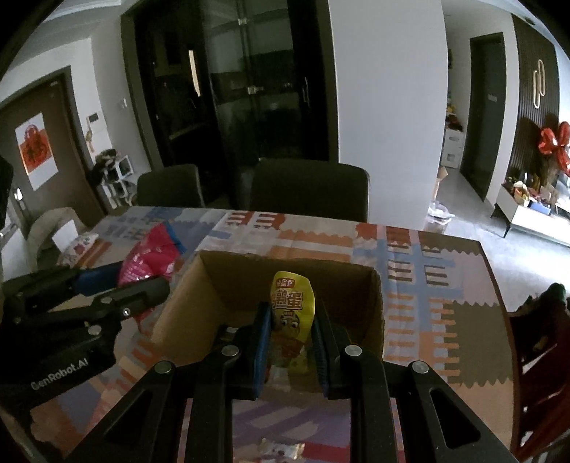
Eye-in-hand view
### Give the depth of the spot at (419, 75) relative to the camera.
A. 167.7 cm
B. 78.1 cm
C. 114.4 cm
B

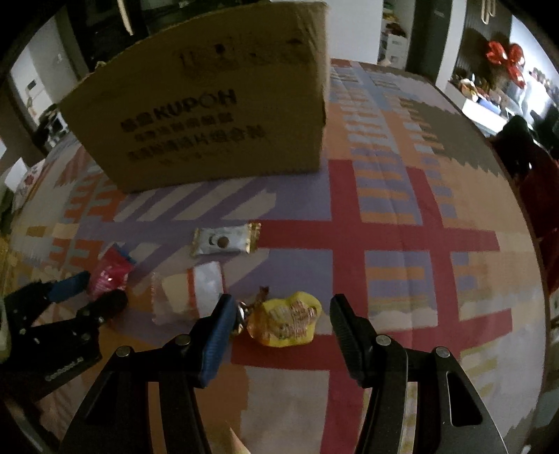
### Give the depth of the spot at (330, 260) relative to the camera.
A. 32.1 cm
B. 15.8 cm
B

